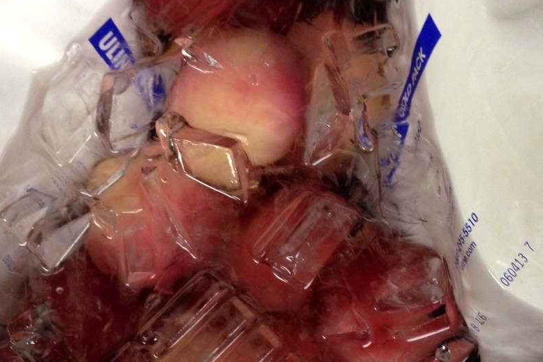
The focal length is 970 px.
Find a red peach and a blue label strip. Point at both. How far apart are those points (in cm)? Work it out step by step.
Red peach: pixel (244, 91), depth ~ 46.4 cm
Blue label strip: pixel (408, 94), depth ~ 46.3 cm
Gap across the image ~ 7.8 cm
Depth gap = 46.4 - 46.3 = 0.1 cm
Straight-line distance = sqrt(gap across the image**2 + depth gap**2) = sqrt(7.8**2 + 0.1**2) = 7.8 cm
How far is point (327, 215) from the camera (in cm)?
45.8
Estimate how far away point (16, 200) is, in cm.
45.8
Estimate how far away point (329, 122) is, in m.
0.456
